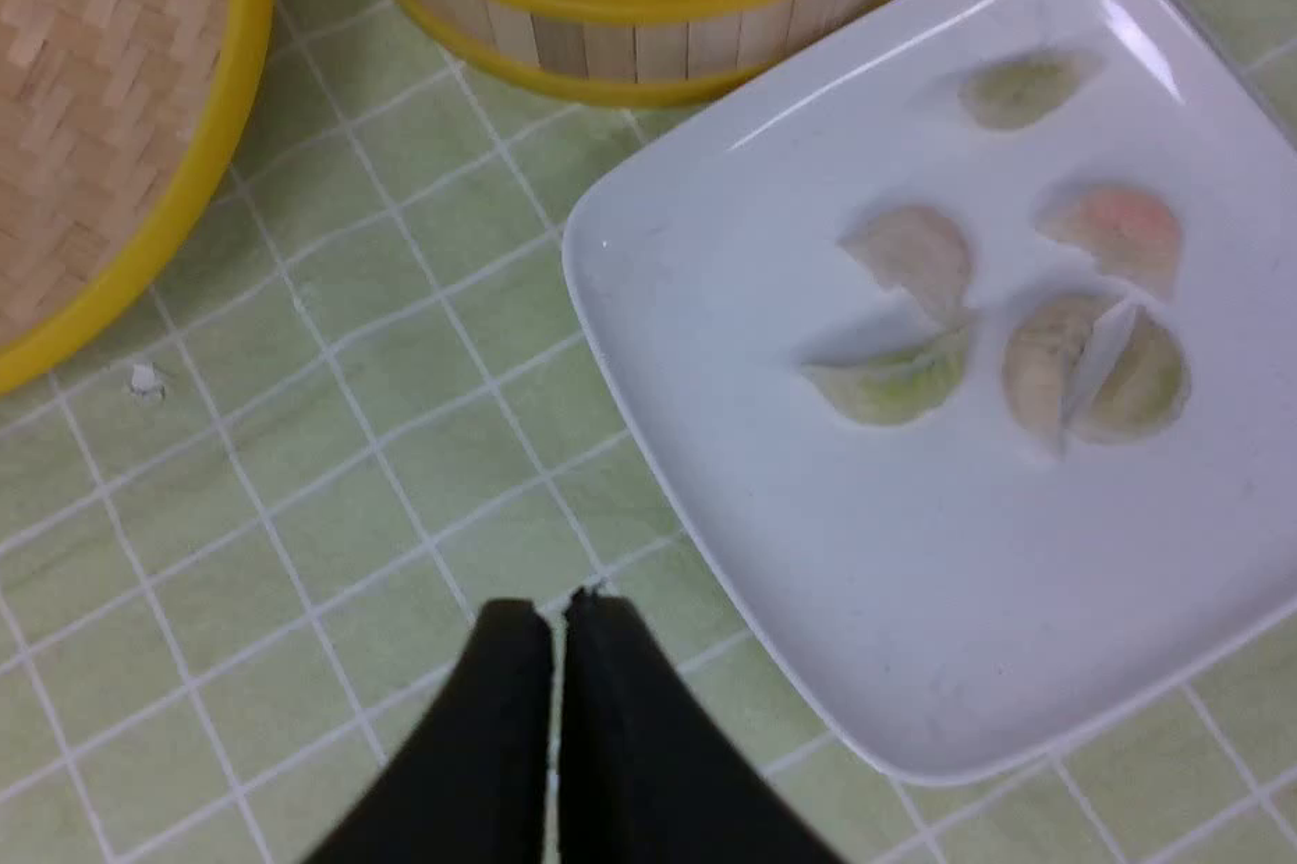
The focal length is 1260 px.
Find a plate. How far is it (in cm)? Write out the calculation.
Location: (984, 590)
Endpoints: (827, 40), (1202, 665)
Size in pixels = sqrt((1202 - 827)^2 + (665 - 40)^2) = 729 px
Actual size: about 24.1 cm
Depth = focal length * actual size / size in pixels = 1260 * 24.1 / 729 = 41.7 cm
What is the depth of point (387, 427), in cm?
45.1
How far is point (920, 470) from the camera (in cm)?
42.3
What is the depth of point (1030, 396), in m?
0.42
